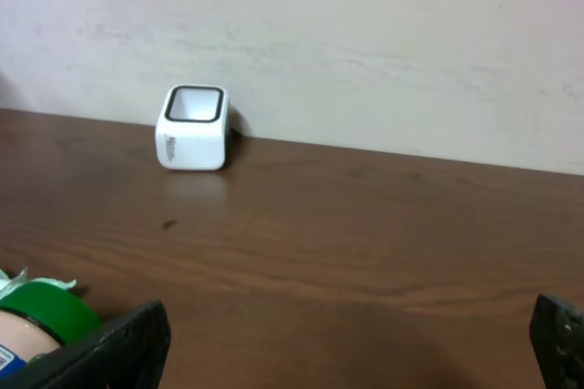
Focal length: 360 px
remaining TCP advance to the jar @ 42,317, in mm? 86
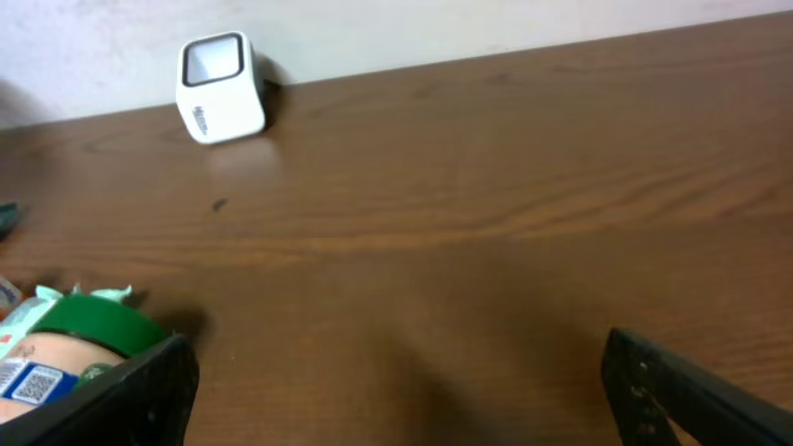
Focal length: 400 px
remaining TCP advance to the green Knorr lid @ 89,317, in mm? 96
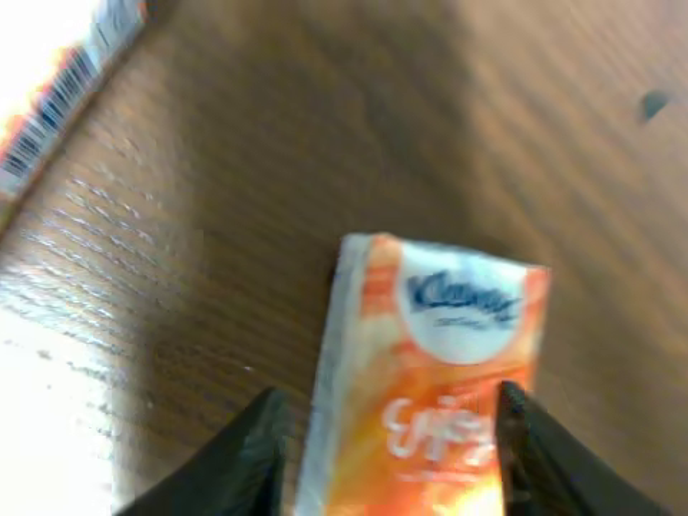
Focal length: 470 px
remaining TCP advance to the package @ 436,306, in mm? 16
